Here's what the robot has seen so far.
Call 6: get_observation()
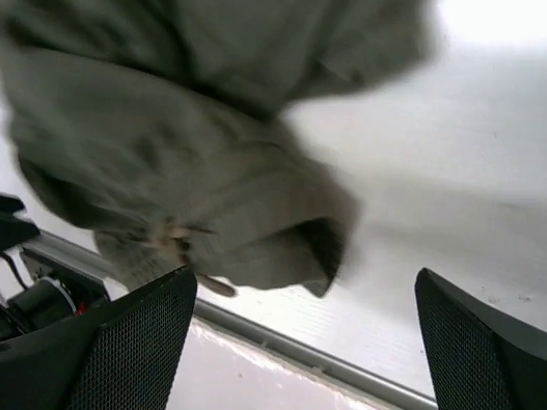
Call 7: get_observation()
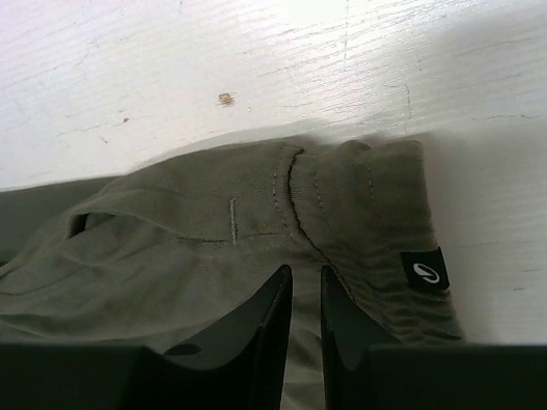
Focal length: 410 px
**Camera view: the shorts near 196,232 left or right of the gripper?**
left

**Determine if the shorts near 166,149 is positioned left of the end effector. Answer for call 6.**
yes

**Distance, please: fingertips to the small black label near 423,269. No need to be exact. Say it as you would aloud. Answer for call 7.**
forty-three millimetres

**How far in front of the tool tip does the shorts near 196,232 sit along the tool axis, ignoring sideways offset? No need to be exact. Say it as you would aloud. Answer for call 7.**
twenty-four millimetres

